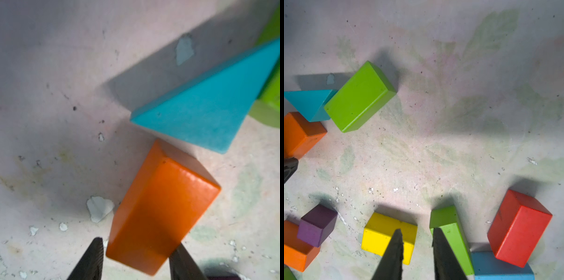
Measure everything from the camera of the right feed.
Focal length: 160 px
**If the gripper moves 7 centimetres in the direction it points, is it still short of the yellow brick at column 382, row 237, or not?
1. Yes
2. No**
2. No

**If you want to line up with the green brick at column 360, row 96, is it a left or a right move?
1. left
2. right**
1. left

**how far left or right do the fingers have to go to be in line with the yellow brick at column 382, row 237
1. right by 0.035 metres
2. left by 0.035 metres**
2. left by 0.035 metres

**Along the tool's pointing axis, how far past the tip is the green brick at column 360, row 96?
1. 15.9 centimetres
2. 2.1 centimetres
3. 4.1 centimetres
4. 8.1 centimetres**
4. 8.1 centimetres

